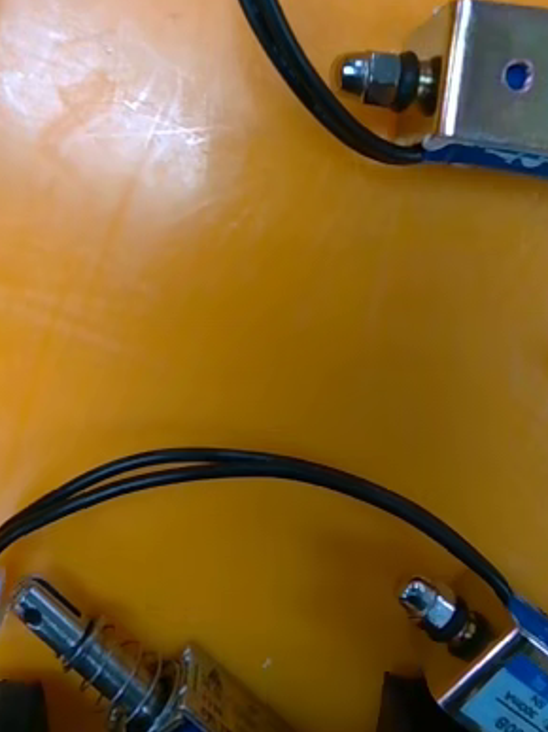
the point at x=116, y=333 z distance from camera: 9.1cm
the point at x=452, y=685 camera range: 8.6cm
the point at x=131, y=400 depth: 9.2cm
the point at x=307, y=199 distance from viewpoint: 8.8cm
